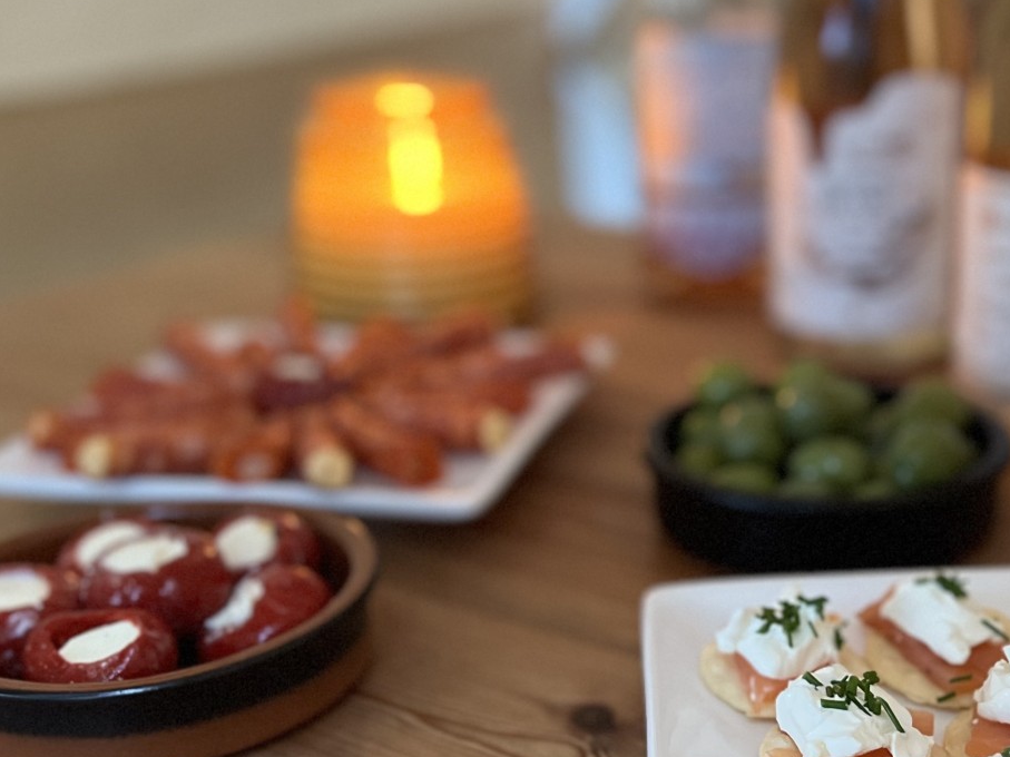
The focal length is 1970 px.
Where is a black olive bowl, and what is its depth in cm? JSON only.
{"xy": [825, 520], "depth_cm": 56.1}
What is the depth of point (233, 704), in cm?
48.2
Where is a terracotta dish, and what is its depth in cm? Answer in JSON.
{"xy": [160, 699], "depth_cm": 47.2}
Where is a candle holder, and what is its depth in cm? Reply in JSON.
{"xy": [407, 202], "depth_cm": 83.1}
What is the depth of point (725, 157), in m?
0.85
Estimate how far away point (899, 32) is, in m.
0.81
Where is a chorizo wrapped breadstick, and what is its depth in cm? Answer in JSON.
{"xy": [150, 445], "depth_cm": 62.4}
